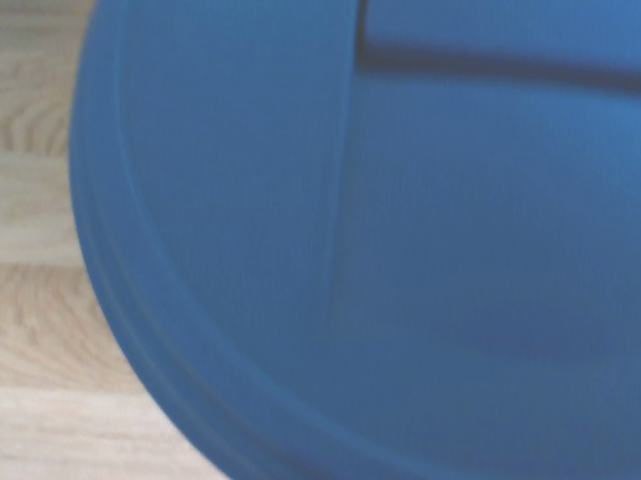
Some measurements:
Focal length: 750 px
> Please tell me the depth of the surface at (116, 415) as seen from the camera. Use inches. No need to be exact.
12
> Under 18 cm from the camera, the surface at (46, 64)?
No
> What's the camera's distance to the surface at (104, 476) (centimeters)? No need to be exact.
30
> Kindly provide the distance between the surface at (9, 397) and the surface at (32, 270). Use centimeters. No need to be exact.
5
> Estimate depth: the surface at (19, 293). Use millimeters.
321
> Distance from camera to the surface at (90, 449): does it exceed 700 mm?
No
